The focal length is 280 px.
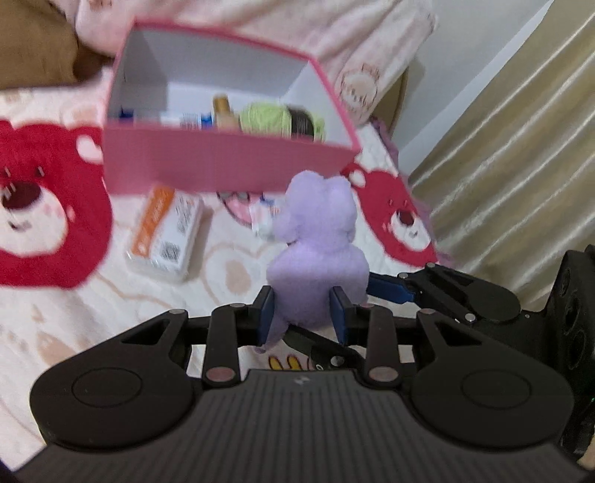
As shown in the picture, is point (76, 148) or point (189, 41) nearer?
point (76, 148)

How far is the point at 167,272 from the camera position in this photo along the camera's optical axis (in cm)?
22.1

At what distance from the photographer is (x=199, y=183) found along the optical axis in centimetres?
28.2

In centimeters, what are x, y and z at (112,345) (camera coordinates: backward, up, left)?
(-6.0, -3.2, 5.4)

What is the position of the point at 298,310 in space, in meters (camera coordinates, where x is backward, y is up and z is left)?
(-0.155, -0.045, 0.002)

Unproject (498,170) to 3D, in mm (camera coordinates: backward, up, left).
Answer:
(-647, 181, -576)

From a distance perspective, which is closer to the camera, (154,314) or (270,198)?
(154,314)

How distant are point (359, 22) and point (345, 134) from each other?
0.248m

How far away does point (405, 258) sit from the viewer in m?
0.434

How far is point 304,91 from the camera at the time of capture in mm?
406

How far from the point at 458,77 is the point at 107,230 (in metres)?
1.083

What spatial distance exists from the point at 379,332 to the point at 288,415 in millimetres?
44

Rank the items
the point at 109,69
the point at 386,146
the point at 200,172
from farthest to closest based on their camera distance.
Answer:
the point at 386,146 > the point at 109,69 > the point at 200,172

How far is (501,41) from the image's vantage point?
0.622 meters

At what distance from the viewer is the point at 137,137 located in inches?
7.30

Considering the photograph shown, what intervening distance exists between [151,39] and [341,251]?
356 millimetres

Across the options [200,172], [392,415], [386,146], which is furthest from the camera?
[386,146]

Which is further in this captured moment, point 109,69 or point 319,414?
point 109,69

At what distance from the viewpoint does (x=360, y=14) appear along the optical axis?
0.366 meters

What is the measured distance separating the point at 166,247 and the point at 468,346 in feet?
0.760

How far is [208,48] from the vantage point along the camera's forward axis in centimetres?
31.1

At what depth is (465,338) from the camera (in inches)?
2.85

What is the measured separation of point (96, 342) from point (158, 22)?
1.188 ft
